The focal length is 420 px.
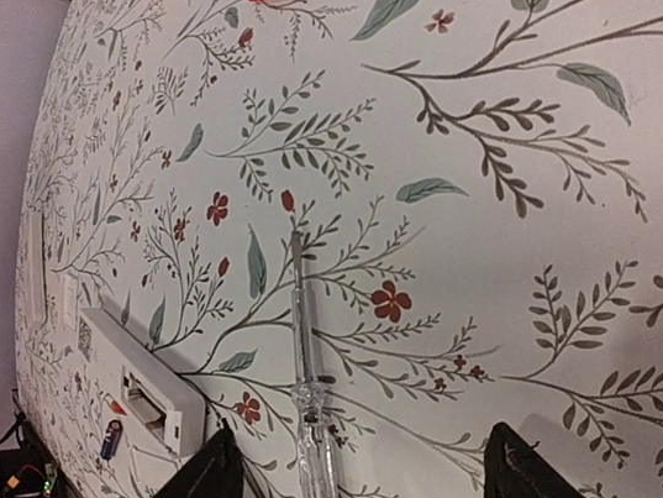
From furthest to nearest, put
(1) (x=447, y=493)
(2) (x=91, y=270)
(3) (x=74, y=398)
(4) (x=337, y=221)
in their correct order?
(3) (x=74, y=398) > (2) (x=91, y=270) > (4) (x=337, y=221) > (1) (x=447, y=493)

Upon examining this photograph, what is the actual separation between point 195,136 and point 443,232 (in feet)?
0.510

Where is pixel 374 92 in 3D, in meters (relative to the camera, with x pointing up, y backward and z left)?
(0.059, -0.150, -0.016)

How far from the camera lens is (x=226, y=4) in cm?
22.2

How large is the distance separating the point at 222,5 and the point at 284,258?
169 mm

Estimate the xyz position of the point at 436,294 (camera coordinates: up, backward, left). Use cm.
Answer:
(-1.5, -12.9, -3.3)

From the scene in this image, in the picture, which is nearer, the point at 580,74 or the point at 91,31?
the point at 580,74

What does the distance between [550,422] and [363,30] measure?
0.157 m

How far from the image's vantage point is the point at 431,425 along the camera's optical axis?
0.126 m

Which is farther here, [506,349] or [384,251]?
[384,251]

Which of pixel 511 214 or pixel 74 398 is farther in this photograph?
pixel 74 398

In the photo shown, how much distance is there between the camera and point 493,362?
0.116 metres

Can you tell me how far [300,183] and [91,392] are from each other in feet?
0.895

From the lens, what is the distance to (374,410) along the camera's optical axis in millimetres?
140

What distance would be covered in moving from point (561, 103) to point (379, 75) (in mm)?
69

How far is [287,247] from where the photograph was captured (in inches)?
6.73

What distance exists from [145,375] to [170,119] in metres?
0.152

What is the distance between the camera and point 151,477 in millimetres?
236

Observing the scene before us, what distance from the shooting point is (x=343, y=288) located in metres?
0.152

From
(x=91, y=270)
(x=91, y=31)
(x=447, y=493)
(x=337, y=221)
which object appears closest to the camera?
(x=447, y=493)

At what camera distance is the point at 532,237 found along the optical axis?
0.112 metres

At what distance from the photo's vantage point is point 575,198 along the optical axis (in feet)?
0.343

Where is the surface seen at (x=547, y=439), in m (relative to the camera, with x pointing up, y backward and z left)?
(-0.056, -0.103, -0.062)
